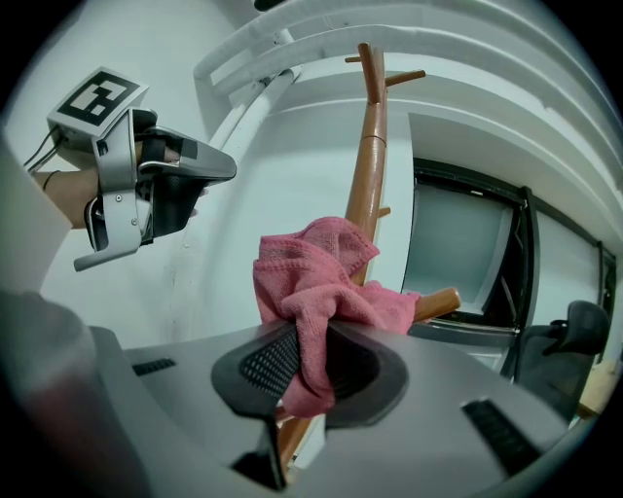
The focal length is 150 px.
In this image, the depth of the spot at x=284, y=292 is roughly 10.9 cm.
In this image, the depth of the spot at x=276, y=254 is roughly 11.3 cm.
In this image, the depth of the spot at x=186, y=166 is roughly 9.3 cm.
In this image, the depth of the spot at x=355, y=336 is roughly 7.4 cm.
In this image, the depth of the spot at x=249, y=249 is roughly 58.5 cm.
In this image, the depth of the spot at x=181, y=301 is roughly 39.0 cm.
